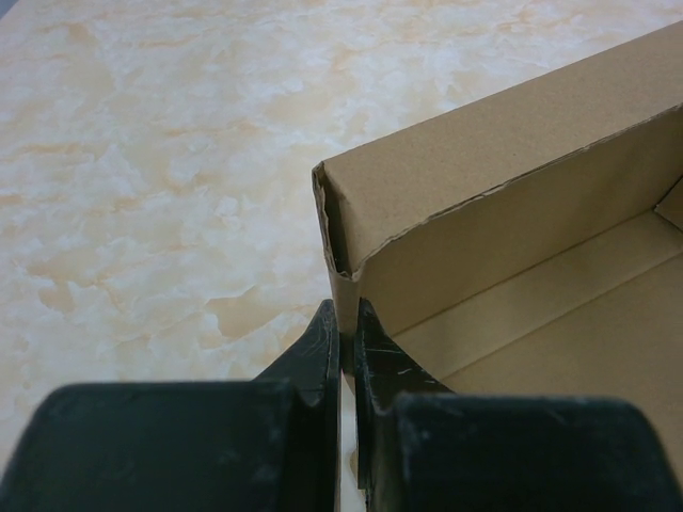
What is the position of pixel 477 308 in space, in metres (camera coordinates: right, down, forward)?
(0.067, 0.027, 0.214)

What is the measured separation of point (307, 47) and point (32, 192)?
248 millimetres

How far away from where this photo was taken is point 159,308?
236mm

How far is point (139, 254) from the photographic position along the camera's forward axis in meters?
0.257

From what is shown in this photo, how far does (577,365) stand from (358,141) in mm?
198

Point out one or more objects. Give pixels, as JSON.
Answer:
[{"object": "box", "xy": [502, 191]}]

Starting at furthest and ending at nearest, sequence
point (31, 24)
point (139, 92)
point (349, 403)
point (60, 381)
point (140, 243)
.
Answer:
point (31, 24)
point (139, 92)
point (140, 243)
point (60, 381)
point (349, 403)

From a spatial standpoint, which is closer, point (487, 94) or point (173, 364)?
point (173, 364)

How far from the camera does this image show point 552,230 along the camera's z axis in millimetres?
196

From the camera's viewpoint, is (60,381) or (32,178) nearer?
(60,381)

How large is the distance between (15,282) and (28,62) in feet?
0.842

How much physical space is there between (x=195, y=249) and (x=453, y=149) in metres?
0.188

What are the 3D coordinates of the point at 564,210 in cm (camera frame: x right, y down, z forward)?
(9.7, -2.1, 18.5)

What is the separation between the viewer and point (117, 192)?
287 millimetres

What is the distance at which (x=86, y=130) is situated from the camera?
1.069 feet

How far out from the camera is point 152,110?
0.334m

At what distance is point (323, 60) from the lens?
35.7 centimetres

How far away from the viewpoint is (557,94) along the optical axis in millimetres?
128
